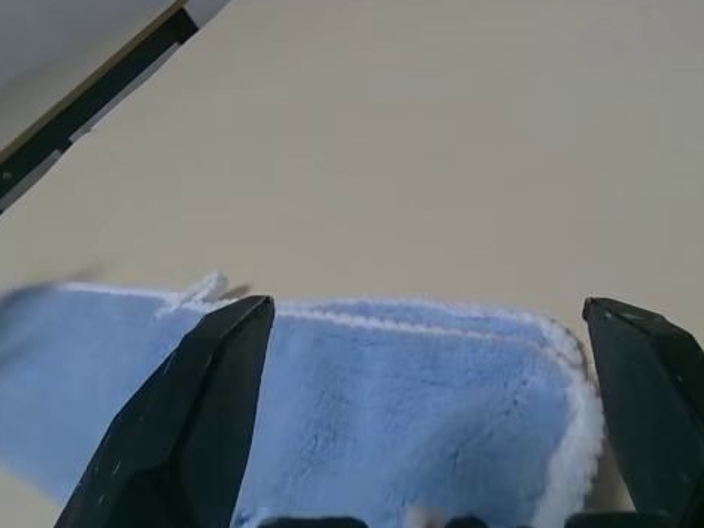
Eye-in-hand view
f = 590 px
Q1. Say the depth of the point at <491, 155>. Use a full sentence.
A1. The point at <491, 155> is at a depth of 28.3cm.

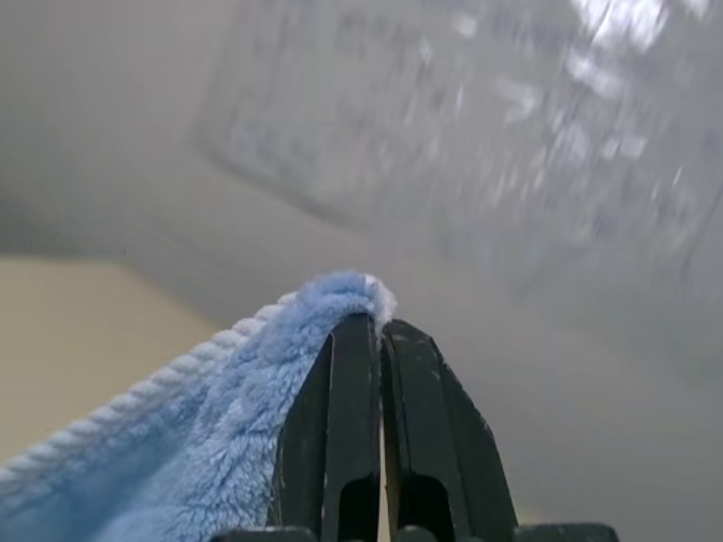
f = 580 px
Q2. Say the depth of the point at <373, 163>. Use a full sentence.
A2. The point at <373, 163> is at a depth of 115.5cm.

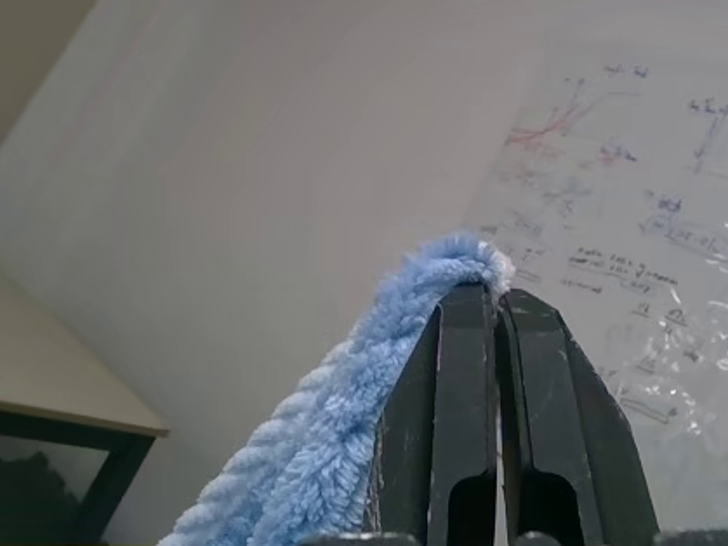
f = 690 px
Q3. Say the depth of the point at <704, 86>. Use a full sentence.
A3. The point at <704, 86> is at a depth of 125.4cm.

